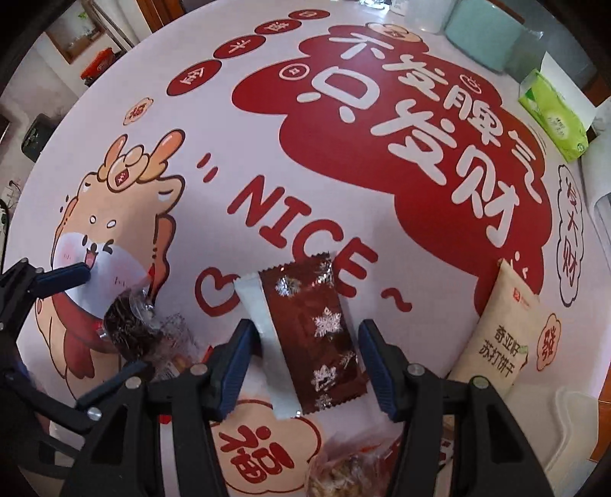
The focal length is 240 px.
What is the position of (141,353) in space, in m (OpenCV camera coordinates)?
(-0.099, 0.054, 0.106)

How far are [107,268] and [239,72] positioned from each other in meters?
0.205

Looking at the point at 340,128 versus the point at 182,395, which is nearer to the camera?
the point at 182,395

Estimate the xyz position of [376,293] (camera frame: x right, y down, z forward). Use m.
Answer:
(0.040, 0.017, 0.127)

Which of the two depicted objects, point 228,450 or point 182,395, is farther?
point 228,450

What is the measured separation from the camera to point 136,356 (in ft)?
0.346

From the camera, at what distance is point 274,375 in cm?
11.0

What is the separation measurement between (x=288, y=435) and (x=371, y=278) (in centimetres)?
10.8

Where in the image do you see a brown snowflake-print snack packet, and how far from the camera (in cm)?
(317, 329), 11.3 cm

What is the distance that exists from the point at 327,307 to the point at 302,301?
1.3cm

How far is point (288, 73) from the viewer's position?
0.156 meters

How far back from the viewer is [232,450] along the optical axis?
111mm

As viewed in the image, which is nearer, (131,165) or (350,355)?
(350,355)

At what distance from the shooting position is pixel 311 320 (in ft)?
0.371

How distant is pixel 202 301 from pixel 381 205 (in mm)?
122

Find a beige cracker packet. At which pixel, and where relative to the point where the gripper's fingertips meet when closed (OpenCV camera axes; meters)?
(500, 329), offset (0.126, 0.007, -0.020)

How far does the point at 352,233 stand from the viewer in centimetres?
13.3

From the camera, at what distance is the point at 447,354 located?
0.120 metres

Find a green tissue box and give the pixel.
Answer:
[553, 115]

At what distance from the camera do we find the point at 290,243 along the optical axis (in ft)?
0.432
